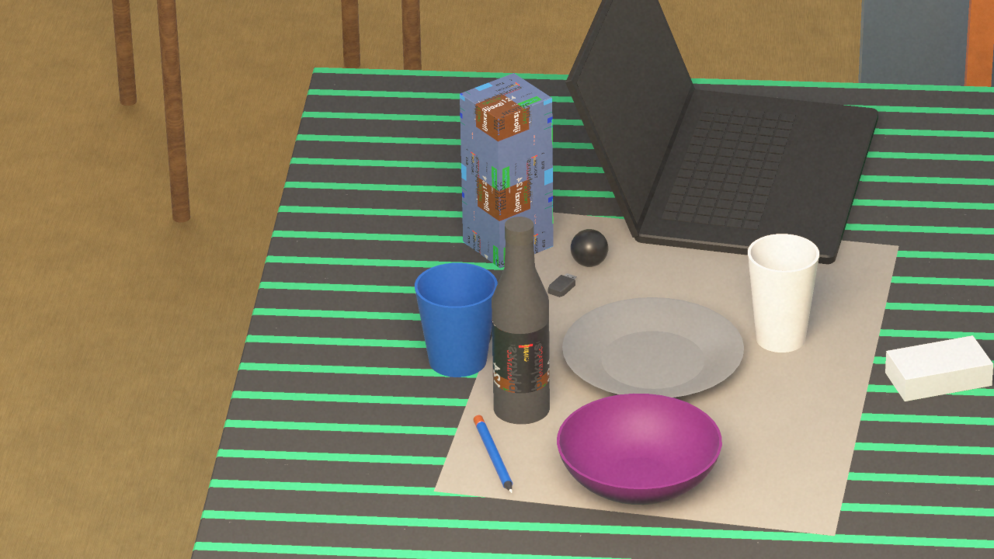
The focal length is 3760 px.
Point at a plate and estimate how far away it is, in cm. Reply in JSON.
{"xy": [653, 347], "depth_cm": 409.5}
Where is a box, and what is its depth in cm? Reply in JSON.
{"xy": [939, 368], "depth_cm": 400.8}
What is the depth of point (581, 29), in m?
6.346
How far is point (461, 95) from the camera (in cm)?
418.0
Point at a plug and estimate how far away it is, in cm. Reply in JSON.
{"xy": [562, 285], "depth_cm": 419.2}
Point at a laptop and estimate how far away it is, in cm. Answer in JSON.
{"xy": [710, 144], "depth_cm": 443.6}
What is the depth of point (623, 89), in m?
4.325
